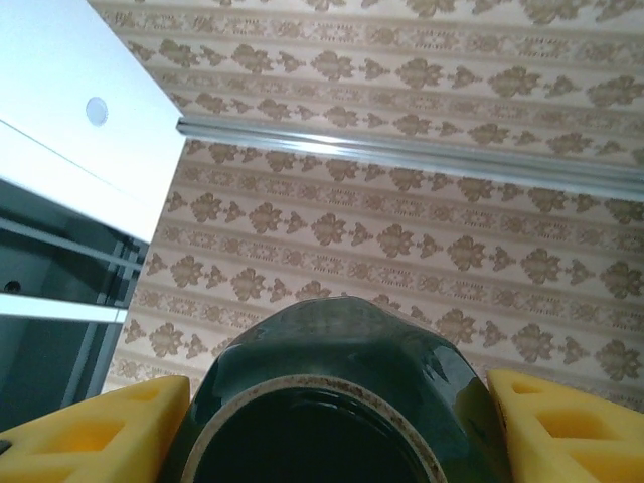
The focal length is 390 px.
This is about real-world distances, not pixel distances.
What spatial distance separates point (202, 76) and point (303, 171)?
0.867ft

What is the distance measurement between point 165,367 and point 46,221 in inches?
94.55

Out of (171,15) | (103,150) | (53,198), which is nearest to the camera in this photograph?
(171,15)

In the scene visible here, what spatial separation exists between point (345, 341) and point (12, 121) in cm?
200.5

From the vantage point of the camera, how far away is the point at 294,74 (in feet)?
2.150

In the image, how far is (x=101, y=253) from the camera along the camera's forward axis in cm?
255.4

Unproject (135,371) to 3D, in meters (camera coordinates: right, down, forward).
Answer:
(-0.374, 0.257, 0.768)

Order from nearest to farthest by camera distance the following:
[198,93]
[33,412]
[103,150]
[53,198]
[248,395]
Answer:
1. [248,395]
2. [198,93]
3. [53,198]
4. [103,150]
5. [33,412]

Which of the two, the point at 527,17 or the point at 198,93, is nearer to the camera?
the point at 527,17

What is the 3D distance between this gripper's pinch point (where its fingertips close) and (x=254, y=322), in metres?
0.699

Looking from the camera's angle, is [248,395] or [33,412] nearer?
[248,395]

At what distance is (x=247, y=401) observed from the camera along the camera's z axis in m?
0.067

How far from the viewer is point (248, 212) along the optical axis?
32.67 inches

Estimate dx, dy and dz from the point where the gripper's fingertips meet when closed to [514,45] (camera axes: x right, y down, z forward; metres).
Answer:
(0.244, -0.288, 0.408)

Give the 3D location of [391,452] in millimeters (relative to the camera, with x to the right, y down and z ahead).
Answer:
(11, 35, 64)

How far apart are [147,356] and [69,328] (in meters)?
2.407

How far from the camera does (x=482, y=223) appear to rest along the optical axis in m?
0.755

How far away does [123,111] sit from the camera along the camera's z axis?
2023 mm

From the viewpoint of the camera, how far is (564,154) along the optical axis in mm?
710

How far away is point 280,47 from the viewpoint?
1.967 ft

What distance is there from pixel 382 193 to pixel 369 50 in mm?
299

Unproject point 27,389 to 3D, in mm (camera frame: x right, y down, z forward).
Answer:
(-2001, 1001, 2613)

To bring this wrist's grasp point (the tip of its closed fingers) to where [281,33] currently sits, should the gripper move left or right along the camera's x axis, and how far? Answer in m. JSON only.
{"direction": "left", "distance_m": 0.065}

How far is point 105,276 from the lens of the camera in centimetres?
274.7

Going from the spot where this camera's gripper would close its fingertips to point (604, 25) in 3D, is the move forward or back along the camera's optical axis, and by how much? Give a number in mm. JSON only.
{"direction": "forward", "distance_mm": 354}

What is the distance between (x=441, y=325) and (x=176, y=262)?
545 millimetres

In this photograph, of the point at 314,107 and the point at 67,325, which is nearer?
the point at 314,107
